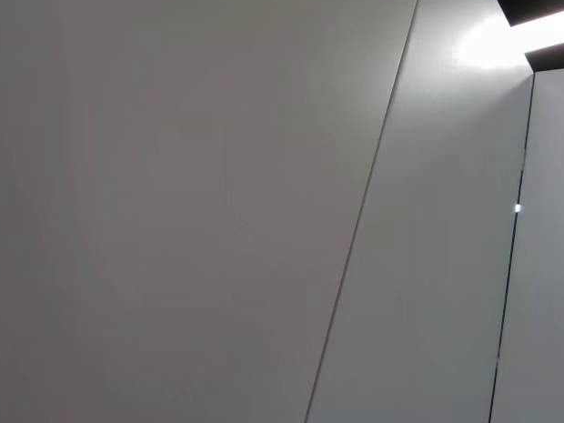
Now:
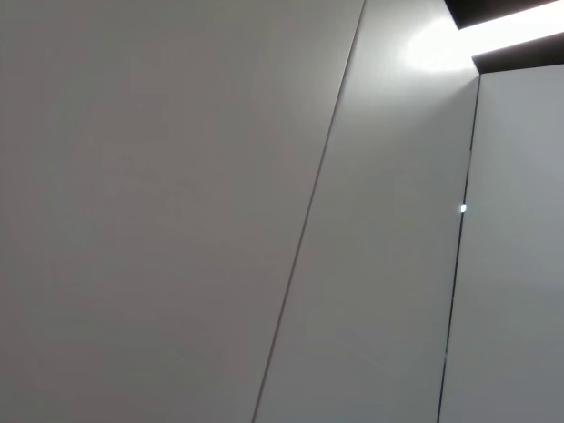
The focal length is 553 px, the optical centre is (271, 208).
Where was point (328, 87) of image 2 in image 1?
[382, 87]
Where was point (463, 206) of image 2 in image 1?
[517, 207]
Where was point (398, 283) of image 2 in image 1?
[451, 281]
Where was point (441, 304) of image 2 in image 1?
[494, 304]
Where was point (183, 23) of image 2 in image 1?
[246, 28]
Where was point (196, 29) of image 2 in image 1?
[257, 34]
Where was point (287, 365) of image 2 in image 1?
[341, 357]
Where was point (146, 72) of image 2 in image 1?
[212, 75]
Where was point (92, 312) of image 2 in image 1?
[164, 299]
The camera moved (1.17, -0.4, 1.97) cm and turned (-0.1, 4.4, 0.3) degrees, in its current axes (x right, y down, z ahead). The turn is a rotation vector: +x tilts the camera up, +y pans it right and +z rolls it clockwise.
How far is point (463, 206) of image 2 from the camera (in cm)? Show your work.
Match in image 1: (517, 207)
Lens distortion: small
Corrected for the turn = (517, 207) rotated by (0.1, -4.4, -0.3) degrees = (468, 205)
Parallax in x = 468 - 463 = 5 px, too small to triangulate
Depth by eye ≈ 91.1 cm
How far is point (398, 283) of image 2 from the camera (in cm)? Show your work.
Match in image 1: (451, 281)
Lens distortion: small
Corrected for the turn = (451, 281) rotated by (0.1, -4.4, -0.3) degrees = (405, 278)
Parallax in x = 405 - 398 = 7 px, too small to triangulate
Depth by eye ≈ 70.0 cm
